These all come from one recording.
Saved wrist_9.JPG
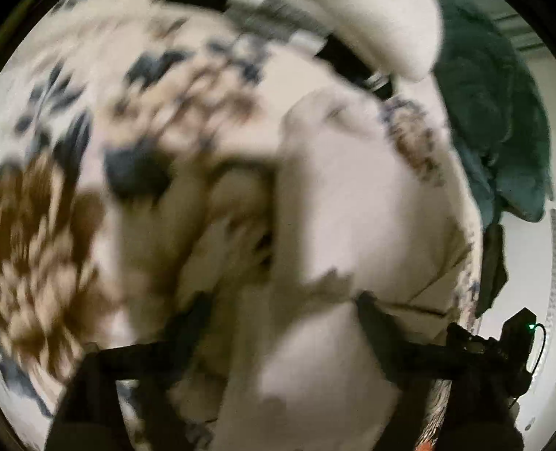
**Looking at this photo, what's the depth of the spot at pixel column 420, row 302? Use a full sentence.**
Seen from the camera, the spot at pixel column 420, row 302 lies at a depth of 21.6 centimetres.

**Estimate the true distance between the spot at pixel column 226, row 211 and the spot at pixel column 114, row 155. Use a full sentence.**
The spot at pixel column 226, row 211 and the spot at pixel column 114, row 155 sit about 7.5 centimetres from each other.

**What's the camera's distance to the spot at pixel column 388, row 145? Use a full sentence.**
The estimated depth of the spot at pixel column 388, row 145 from the camera is 20.9 centimetres.

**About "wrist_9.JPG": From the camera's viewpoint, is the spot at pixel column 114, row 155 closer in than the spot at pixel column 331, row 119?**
yes

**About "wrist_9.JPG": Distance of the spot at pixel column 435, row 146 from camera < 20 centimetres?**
no

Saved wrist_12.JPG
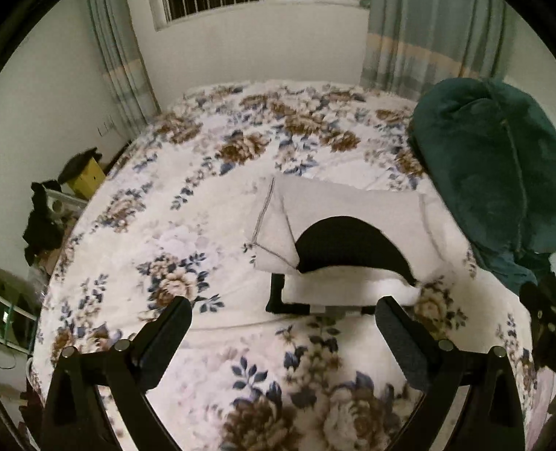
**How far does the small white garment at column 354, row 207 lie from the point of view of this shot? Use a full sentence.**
The small white garment at column 354, row 207 sits 30.0 centimetres from the camera.

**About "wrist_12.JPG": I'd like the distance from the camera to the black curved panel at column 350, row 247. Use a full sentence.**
From where the picture was taken, the black curved panel at column 350, row 247 is about 27.3 centimetres away.

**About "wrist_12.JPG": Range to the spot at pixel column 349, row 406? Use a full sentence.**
The camera sees the spot at pixel column 349, row 406 at a depth of 26.2 centimetres.

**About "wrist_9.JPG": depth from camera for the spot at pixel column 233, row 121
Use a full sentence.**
The spot at pixel column 233, row 121 has a depth from the camera of 13.0 centimetres.

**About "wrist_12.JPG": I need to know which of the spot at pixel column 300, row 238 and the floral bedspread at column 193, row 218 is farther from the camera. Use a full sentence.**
Out of the spot at pixel column 300, row 238 and the floral bedspread at column 193, row 218, the one further from the camera is the floral bedspread at column 193, row 218.

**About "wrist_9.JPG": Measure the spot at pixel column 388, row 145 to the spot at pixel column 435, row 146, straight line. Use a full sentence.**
The estimated distance from the spot at pixel column 435, row 146 to the spot at pixel column 388, row 145 is 14.4 centimetres.

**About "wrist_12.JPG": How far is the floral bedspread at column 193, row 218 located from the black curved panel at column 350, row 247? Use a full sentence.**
Measured in 3D, the distance from the floral bedspread at column 193, row 218 to the black curved panel at column 350, row 247 is 35.5 centimetres.

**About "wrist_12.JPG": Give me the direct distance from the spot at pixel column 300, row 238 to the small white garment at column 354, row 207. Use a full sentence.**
The 3D distance between the spot at pixel column 300, row 238 and the small white garment at column 354, row 207 comes to 9.4 centimetres.

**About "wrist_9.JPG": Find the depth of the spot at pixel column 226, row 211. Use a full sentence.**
Along the camera's viewing axis, the spot at pixel column 226, row 211 is 12.6 centimetres out.

